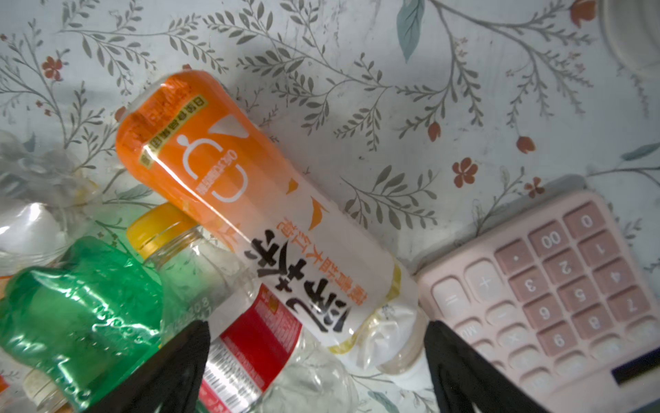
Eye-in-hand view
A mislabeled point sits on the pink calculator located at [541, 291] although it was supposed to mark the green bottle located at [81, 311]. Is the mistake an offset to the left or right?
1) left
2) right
2
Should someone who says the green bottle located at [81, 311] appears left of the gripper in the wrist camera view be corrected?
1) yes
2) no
2
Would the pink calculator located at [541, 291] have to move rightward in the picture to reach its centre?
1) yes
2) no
2
